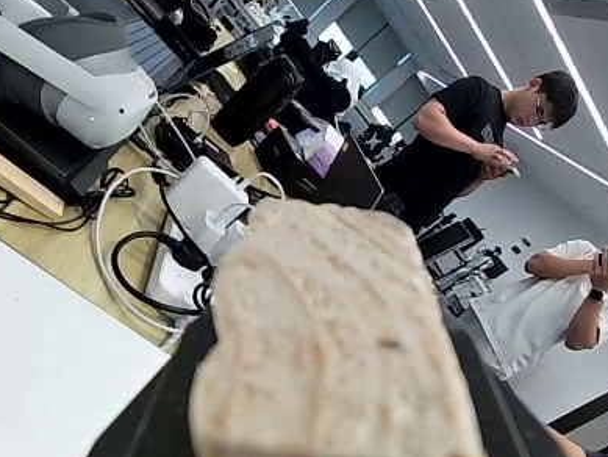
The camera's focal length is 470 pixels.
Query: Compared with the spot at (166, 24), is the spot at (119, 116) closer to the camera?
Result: yep
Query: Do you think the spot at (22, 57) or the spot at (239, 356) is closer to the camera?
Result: spot at (239, 356)
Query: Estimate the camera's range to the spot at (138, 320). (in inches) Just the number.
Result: 18.0
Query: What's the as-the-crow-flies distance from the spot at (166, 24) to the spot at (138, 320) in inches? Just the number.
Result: 39.9
